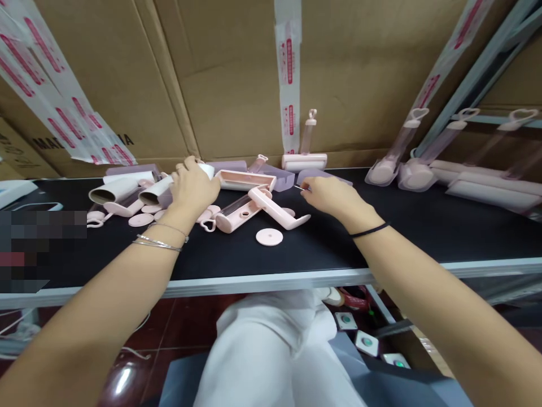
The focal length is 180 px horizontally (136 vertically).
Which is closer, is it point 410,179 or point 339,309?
point 410,179

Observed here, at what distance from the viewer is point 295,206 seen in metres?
0.374

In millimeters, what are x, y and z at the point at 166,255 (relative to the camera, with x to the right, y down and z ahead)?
(-118, 77, 192)

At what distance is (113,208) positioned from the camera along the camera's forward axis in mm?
291

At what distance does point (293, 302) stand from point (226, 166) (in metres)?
0.463

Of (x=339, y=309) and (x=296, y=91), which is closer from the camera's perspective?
(x=296, y=91)

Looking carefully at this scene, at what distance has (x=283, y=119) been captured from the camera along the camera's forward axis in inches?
16.92

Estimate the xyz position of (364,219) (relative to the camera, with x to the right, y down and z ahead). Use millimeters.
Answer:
(112, 25, 228)

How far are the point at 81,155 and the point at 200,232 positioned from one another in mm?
450

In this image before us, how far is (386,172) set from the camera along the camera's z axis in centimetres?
40.8

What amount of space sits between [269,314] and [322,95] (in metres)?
0.599

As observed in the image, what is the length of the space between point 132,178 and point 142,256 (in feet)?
1.029

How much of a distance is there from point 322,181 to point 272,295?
1.132 ft

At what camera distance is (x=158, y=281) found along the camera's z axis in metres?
0.179

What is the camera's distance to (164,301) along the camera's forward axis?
2.741 ft

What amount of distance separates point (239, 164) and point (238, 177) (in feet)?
0.412

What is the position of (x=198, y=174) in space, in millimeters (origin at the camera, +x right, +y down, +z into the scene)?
(-113, -60, 266)

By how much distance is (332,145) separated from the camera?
484 mm

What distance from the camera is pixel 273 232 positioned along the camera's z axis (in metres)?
0.273

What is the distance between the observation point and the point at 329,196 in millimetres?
253
